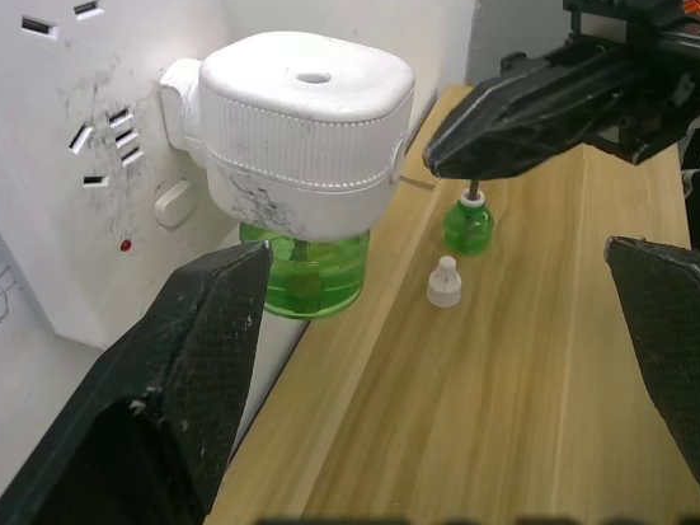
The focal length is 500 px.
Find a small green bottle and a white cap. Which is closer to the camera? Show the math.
Small green bottle: at (470, 224), depth: about 42.0 cm
White cap: at (442, 280), depth: about 38.1 cm
Compare the depths: 38.1 < 42.0
Closer: white cap
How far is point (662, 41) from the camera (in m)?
0.151
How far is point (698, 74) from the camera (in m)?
0.150
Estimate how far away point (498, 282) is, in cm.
41.6
